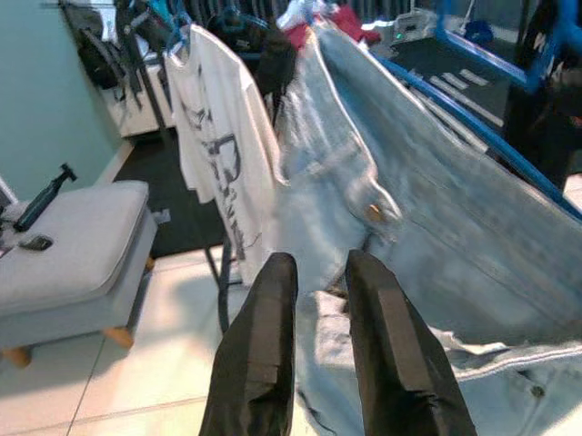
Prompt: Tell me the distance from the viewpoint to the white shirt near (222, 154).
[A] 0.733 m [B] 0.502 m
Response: [A] 0.733 m

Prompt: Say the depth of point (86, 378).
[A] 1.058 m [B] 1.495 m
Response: [A] 1.058 m

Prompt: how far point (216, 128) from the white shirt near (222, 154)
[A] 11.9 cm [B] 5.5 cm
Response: [B] 5.5 cm

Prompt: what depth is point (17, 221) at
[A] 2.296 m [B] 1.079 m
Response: [B] 1.079 m

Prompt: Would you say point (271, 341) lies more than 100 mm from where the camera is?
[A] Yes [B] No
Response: [B] No

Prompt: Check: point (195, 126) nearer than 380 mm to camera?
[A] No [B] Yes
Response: [A] No

